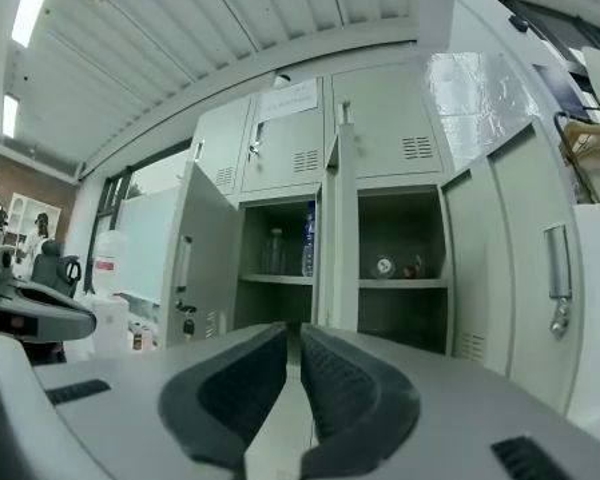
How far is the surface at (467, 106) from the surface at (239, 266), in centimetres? 87.1 cm
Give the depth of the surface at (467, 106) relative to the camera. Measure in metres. 0.447 m
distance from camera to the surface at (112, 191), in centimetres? 274.0 cm
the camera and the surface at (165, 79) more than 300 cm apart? No
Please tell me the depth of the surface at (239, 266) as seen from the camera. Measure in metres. 0.586 m
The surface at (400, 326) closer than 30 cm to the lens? No
